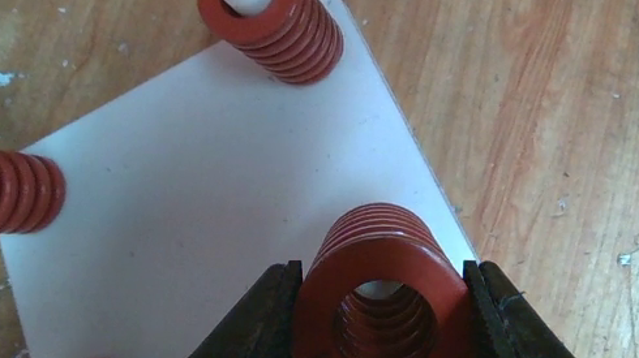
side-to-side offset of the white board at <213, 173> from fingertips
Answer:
left: 6.3 cm
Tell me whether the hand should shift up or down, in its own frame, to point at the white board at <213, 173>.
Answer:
down
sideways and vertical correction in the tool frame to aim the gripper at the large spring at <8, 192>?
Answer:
left: 12.6 cm / down: 2.6 cm
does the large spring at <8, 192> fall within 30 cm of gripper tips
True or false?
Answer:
true
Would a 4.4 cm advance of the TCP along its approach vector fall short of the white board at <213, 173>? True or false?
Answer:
true
